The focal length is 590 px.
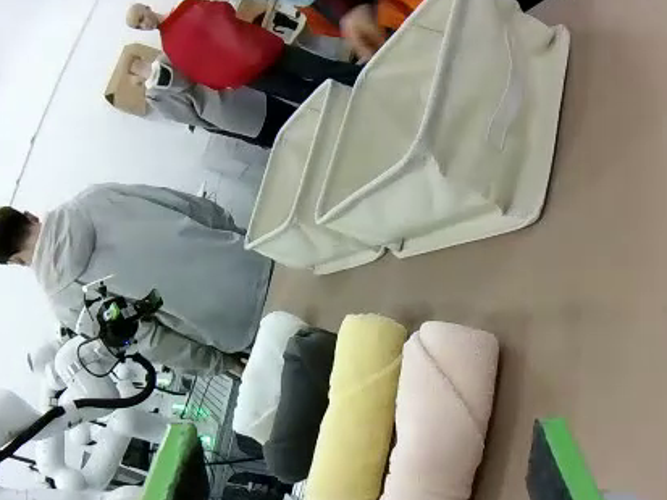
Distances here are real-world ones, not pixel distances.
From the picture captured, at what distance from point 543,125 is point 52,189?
4.718 meters

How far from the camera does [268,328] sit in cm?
94.9

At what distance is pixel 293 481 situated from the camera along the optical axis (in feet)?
2.399

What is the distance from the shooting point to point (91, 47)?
469.9 centimetres

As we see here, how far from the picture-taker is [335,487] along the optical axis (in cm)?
56.3

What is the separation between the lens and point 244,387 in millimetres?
945

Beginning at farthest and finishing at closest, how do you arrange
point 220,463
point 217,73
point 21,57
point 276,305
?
point 21,57
point 217,73
point 220,463
point 276,305

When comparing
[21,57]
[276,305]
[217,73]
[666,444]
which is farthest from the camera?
[21,57]

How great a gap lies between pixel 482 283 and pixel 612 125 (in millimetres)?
194

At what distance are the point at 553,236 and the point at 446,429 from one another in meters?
0.183

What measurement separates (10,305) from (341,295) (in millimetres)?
4194

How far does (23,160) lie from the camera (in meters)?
4.369

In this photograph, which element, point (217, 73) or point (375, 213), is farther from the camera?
point (217, 73)

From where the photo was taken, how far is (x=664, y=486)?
28.7 centimetres

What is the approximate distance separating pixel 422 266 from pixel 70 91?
15.808 feet

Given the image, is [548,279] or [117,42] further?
[117,42]

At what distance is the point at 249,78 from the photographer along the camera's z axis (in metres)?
3.455

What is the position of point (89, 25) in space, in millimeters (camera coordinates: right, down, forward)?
(-2214, -2034, 4718)

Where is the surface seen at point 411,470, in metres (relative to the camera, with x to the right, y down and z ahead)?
(0.060, 0.176, 0.442)

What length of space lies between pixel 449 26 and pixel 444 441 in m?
0.347

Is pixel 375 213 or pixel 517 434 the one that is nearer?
pixel 517 434

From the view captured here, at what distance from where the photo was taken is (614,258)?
39.1 centimetres

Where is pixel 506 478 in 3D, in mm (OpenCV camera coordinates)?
(134, 179, 421)
